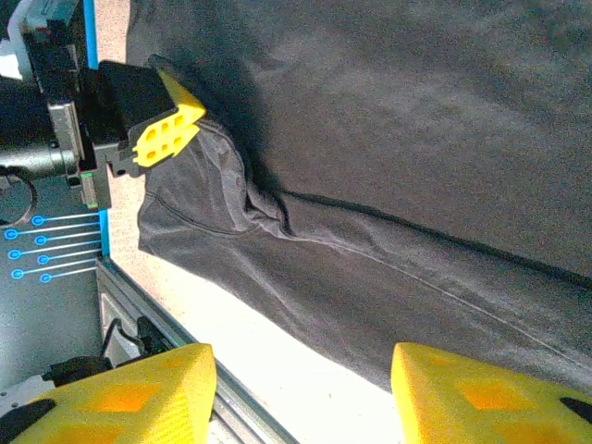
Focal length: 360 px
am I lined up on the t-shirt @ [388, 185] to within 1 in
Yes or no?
no

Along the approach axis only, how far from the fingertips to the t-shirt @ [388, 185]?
Looks like 5.5 in.

